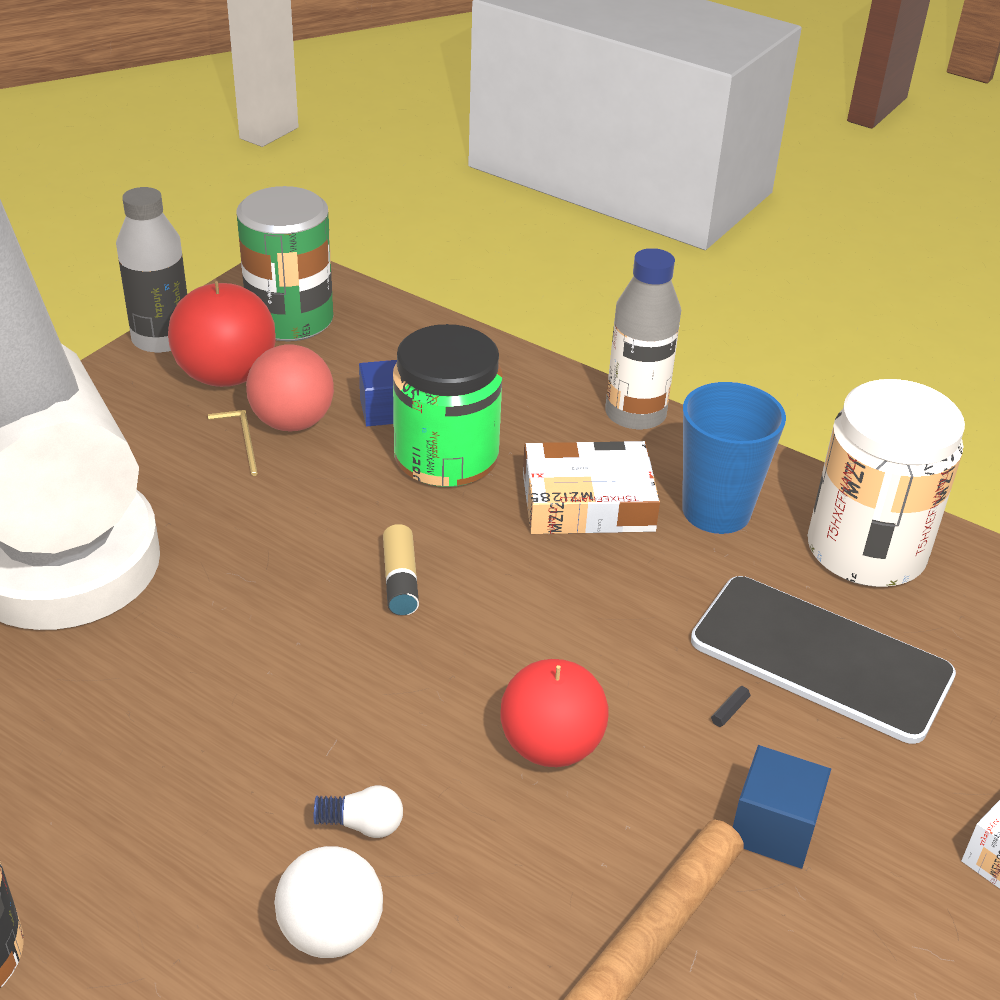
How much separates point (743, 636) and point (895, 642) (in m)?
0.101

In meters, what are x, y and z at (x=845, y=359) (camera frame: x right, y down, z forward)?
(0.625, -0.254, 2.549)

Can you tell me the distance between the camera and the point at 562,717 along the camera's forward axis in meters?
0.818

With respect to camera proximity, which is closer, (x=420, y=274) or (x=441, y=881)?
(x=441, y=881)

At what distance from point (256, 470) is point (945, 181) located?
2437mm

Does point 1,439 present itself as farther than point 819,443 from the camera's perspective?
No

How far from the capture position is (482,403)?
1007 mm

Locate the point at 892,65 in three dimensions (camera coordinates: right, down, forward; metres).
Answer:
(0.893, -0.988, 3.206)

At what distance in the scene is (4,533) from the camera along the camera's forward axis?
867mm

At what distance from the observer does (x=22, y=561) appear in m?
0.923

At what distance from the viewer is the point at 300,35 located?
11.616 ft

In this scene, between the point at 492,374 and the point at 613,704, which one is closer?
the point at 613,704

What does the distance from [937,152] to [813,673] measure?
258.0 centimetres

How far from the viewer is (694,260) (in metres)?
2.795

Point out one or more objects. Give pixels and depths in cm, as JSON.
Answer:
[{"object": "jar", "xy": [886, 482], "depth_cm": 92.2}, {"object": "phone", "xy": [825, 658], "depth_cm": 92.2}]

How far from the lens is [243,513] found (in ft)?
3.354

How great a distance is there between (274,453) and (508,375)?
21.1 cm

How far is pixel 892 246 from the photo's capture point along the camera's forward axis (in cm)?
286.5
